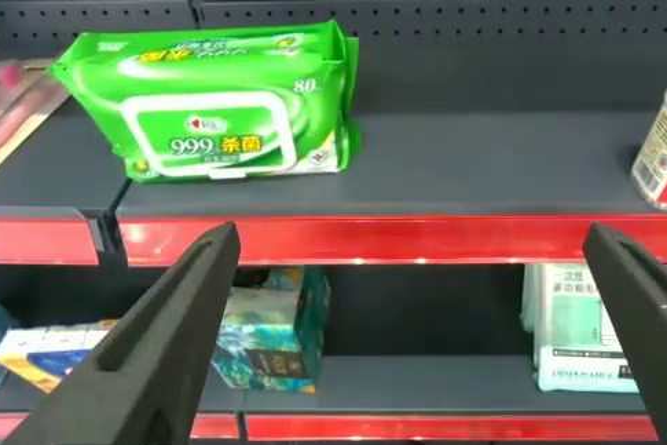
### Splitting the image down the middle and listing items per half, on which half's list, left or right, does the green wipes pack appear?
Left.

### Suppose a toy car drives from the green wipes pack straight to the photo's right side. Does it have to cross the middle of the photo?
Yes.

